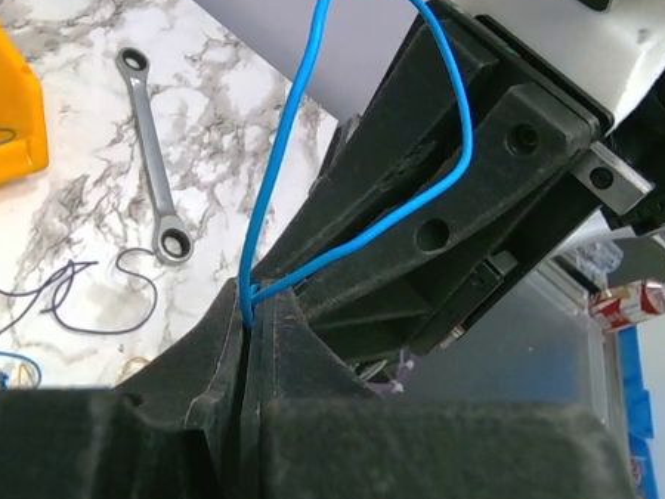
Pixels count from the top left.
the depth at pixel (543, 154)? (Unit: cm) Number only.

14.1

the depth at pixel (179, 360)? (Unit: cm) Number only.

8.9

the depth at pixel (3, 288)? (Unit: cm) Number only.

40.7

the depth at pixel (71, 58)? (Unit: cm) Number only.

52.1

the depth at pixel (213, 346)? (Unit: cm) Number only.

9.6

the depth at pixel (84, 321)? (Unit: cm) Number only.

43.8

